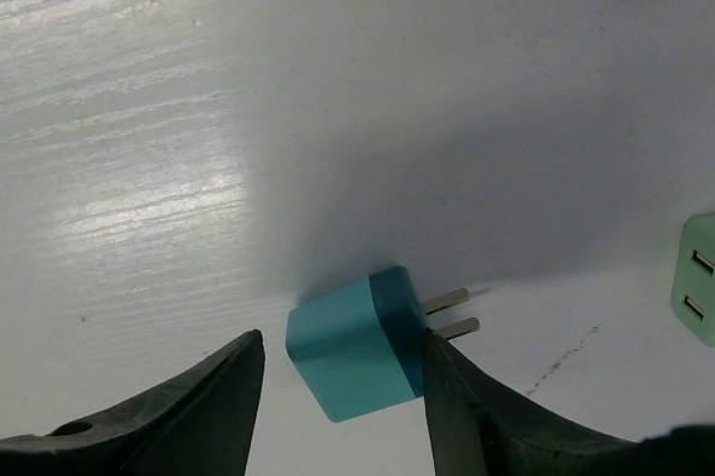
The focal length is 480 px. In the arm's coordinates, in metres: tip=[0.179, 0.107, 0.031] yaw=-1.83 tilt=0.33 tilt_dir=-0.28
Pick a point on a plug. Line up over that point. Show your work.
Plug: at (704, 282)
Spot straight below the gripper: (340, 342)
Offset right in the picture ~ 0.119 m
Offset up in the picture ~ 0.014 m
Picture right, in the arm's axes = (cos(yaw), sin(yaw)) = (cos(-1.83), sin(-1.83)) = (-0.256, -0.967)
Picture up, in the arm's axes = (-sin(yaw), cos(yaw)) = (0.967, -0.256)
Move = offset right * picture right + offset up * picture up = 0.119 * (-0.256, -0.967) + 0.014 * (0.967, -0.256) = (-0.017, -0.119) m
Target = tip + move = (0.179, 0.107) + (-0.017, -0.119) = (0.162, -0.012) m
Length of the move = sqrt((-0.017)**2 + (-0.119)**2) = 0.120 m
Lined up already (within 0.02 m)? 0.120 >= 0.02, so no
